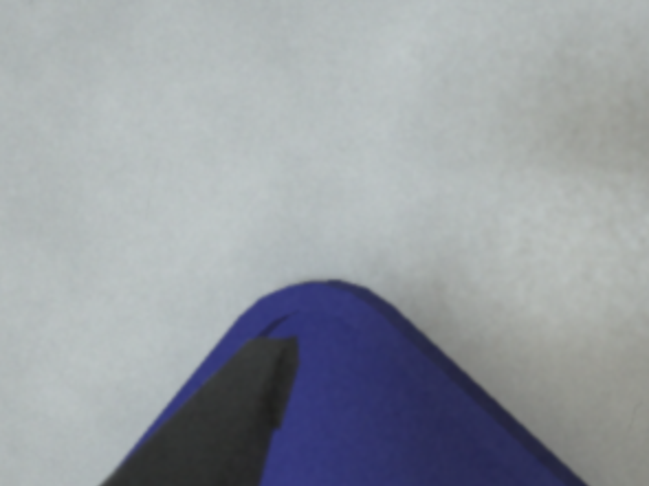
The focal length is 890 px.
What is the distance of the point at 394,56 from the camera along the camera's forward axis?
0.710 ft

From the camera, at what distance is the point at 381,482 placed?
0.219 meters

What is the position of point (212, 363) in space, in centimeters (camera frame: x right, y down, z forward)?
(-2.7, 3.0, 22.2)

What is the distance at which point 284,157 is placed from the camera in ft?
0.746

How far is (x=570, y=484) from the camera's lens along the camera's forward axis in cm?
19.5

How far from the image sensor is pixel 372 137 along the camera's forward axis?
8.63 inches

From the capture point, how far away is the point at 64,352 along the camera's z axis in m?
0.252

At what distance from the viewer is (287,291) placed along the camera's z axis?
0.702ft

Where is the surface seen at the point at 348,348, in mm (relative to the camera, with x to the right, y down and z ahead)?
(6, 26, 220)

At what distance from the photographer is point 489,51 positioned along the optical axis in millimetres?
208

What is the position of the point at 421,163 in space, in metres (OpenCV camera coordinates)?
(0.024, -0.019, 0.215)

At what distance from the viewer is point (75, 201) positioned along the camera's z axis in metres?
0.249
